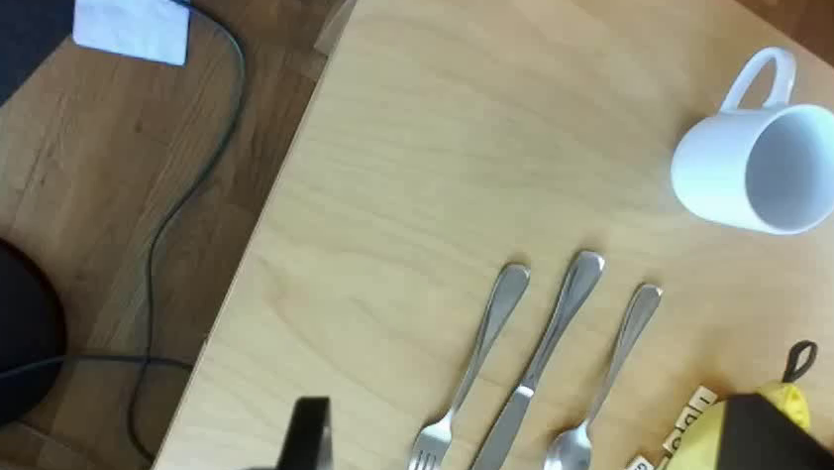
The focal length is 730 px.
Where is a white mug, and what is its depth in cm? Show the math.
Pixel: (720, 176)
Edge pixels: (716, 112), (832, 212)
Apparent size = √((832 - 716)² + (212 - 112)²) = 153 px
Actual size ≈ 10.8 cm
Distance from the camera = focal length · actual size / apparent size = 730 · 10.8 / 153 = 51.5 cm
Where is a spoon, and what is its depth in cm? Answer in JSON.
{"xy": [567, 463], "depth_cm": 59.1}
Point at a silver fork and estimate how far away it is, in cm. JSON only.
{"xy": [437, 434], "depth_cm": 57.4}
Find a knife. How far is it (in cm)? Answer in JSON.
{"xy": [492, 450], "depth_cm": 58.6}
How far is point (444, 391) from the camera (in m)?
0.570
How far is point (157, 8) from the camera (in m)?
1.231
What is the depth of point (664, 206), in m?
0.563
